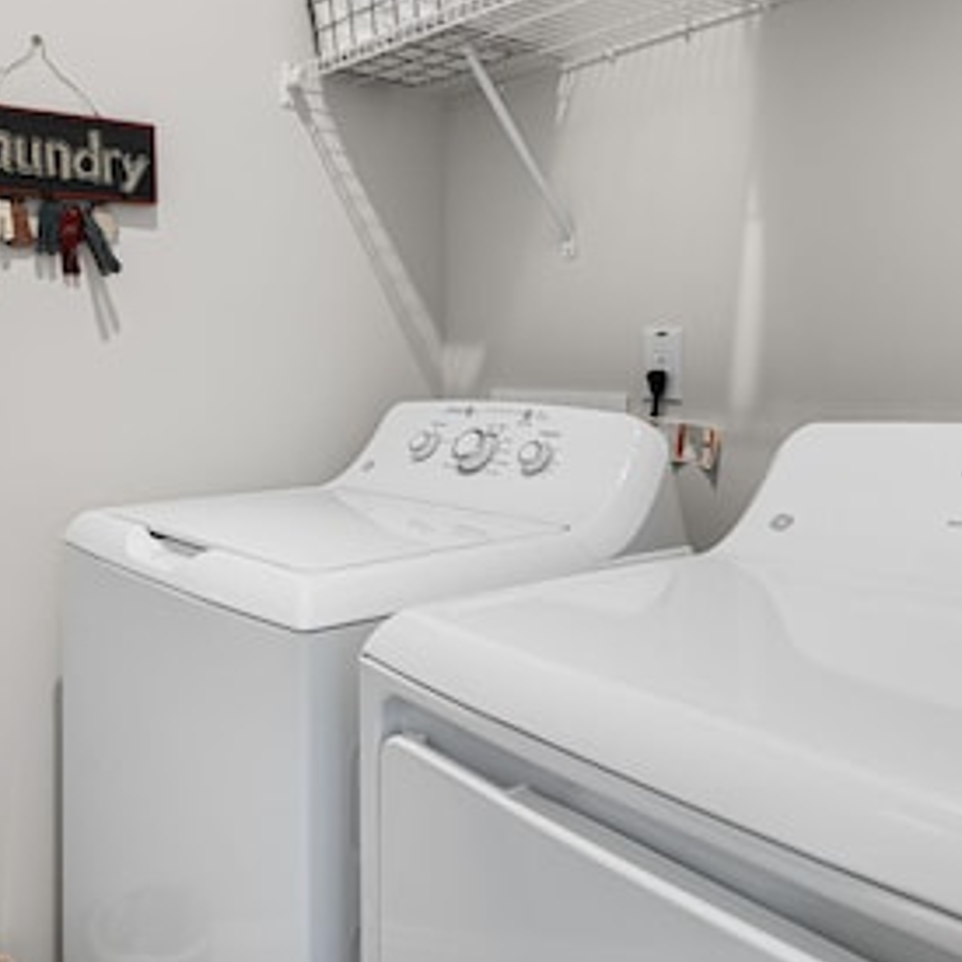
Which would the camera see as farther away: pixel (358, 302) or the washer lid seen at (327, 550)?
Pixel (358, 302).

Which would the camera see as farther away: pixel (425, 848) or the laundry sign?
The laundry sign.

Which would the camera see as farther away: pixel (281, 229) or the washer control panel seen at (519, 460)?
Pixel (281, 229).

Work out how far pixel (960, 138) is from the camera's viewpoint.
1.4 metres.

Find the distance between the laundry sign seen at (26, 152) and pixel (358, 302).
0.6 metres.

Kindly provide the distance between the washer lid seen at (327, 550) and the washer control panel seen at (519, 460).
0.4 metres.

